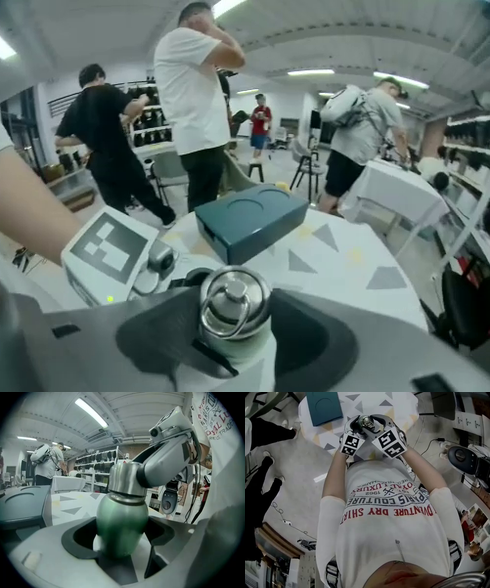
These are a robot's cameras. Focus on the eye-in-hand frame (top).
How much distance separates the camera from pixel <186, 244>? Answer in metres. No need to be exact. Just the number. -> 0.31
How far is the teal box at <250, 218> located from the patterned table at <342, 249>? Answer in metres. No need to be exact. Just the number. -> 0.24
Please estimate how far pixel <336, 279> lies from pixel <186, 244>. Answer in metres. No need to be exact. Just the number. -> 0.33
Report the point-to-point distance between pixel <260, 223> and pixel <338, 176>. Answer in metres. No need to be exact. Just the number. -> 1.21
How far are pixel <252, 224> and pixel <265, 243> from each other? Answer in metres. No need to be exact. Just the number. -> 0.06
